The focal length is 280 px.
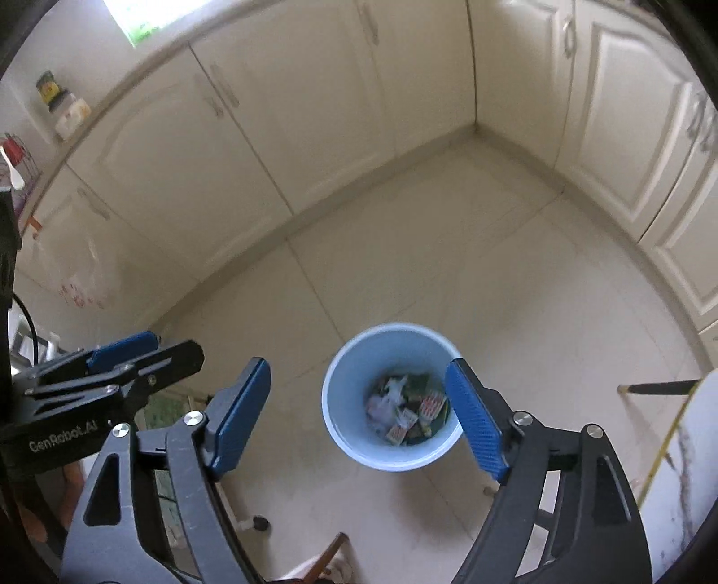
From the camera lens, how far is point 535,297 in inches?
25.31

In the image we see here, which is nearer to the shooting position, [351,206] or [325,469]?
[325,469]

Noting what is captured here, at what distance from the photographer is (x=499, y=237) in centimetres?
75.4

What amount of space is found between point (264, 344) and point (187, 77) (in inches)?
31.60

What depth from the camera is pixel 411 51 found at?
646 mm

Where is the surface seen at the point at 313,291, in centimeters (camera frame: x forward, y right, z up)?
(83.9, -13.3, -1.2)

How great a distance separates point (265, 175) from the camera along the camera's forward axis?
2.584 feet

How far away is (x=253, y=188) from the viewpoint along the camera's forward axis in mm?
797

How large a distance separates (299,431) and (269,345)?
0.274 metres

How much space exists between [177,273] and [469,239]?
3.263ft

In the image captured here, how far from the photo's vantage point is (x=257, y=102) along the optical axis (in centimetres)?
60.3

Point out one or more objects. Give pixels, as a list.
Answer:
- bright window (134,17)

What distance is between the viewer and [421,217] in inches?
34.03

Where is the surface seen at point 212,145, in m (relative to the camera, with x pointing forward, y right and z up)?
(0.626, -0.404, 0.397)

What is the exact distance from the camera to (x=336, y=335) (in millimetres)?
752

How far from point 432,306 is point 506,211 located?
421 mm

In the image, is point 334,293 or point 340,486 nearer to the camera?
point 340,486
